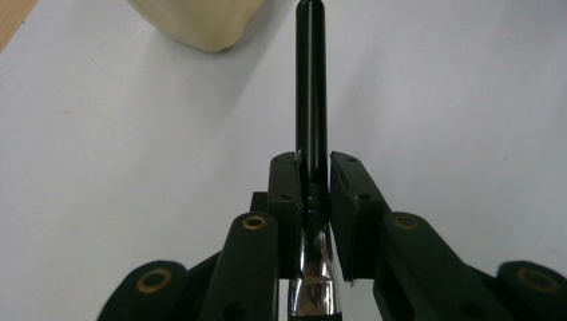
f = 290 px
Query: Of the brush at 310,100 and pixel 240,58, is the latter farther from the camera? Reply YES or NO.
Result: YES
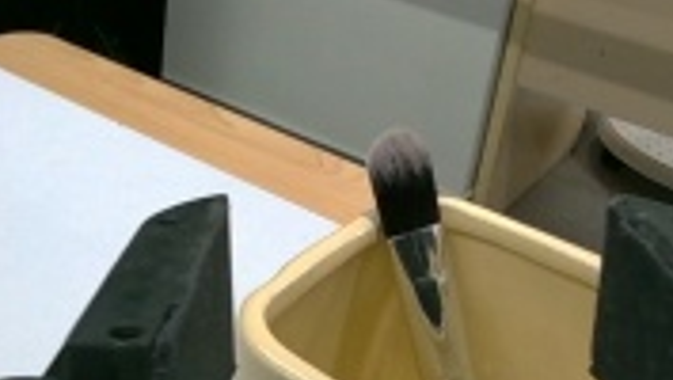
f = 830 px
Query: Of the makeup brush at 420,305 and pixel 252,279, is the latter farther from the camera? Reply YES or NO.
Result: YES
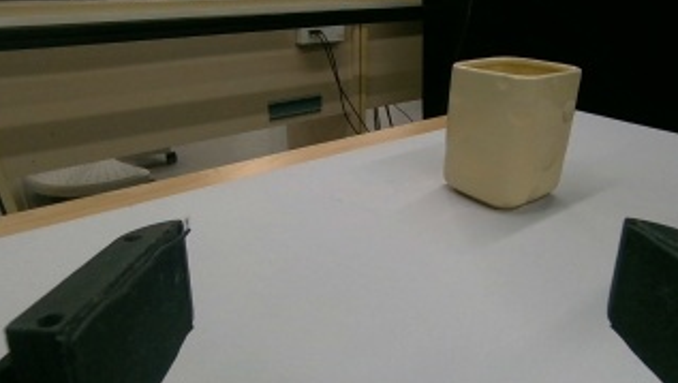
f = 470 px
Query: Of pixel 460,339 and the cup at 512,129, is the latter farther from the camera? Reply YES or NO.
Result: YES
